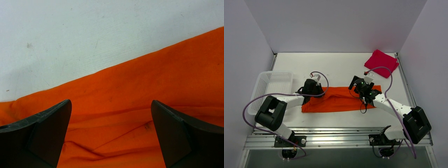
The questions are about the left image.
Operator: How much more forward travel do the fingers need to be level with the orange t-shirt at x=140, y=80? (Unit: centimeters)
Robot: Roughly 8.0 cm.
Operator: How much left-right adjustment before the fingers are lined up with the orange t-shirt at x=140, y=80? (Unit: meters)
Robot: Roughly 0.054 m right for the orange t-shirt at x=140, y=80.
